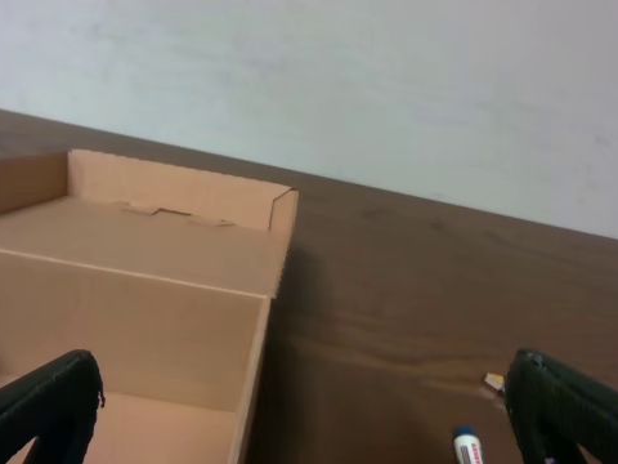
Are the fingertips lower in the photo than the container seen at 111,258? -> yes
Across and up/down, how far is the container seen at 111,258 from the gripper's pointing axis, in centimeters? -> 10.9 left, 4.3 down
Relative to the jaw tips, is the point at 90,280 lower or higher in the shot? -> higher
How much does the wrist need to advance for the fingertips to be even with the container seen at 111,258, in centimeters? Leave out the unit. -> 13.8
